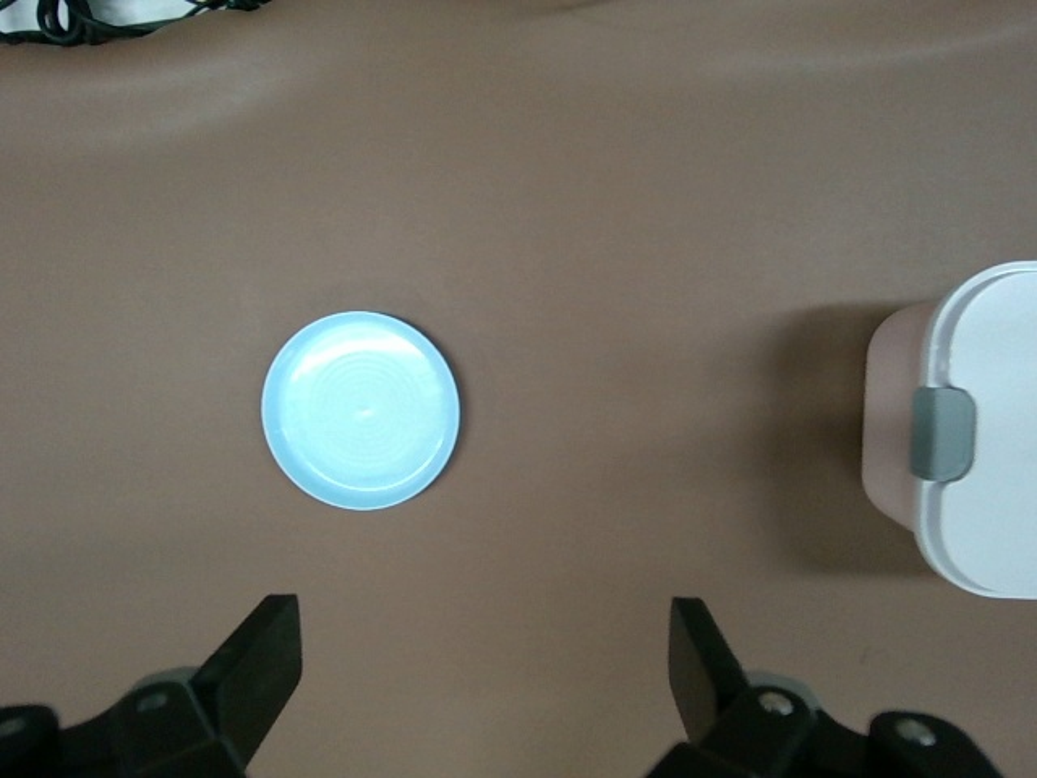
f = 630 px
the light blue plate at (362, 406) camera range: 60 cm.
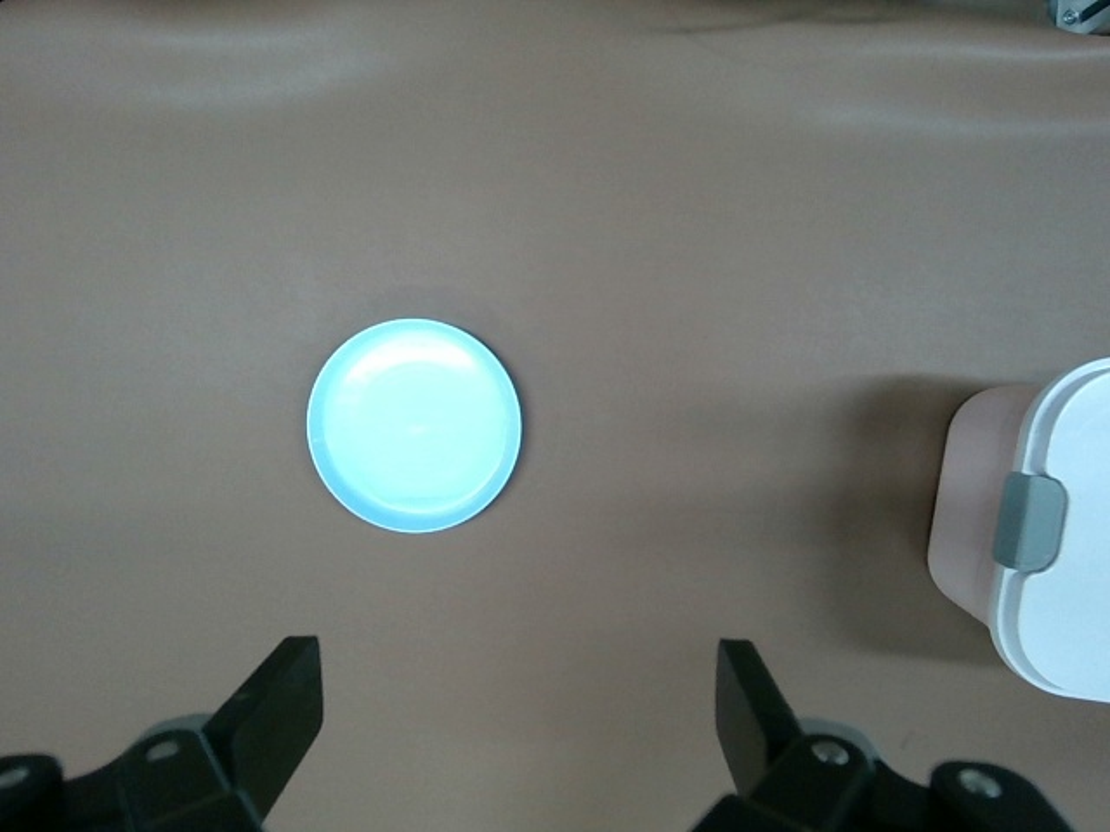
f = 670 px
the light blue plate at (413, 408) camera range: 59 cm.
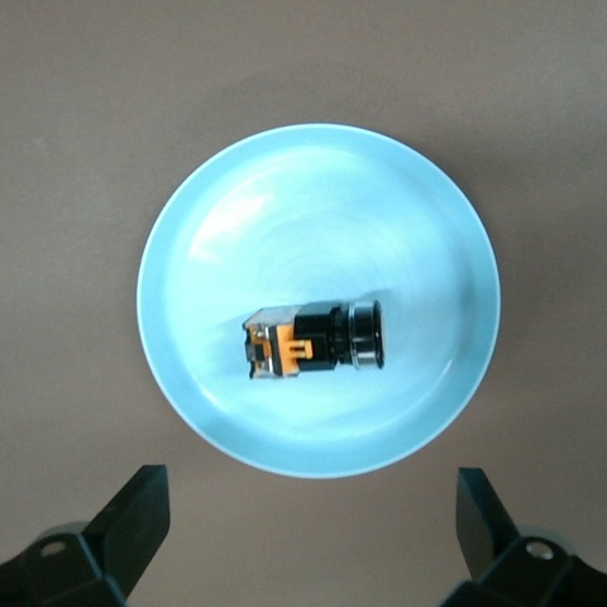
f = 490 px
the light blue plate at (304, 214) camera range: 25 cm.
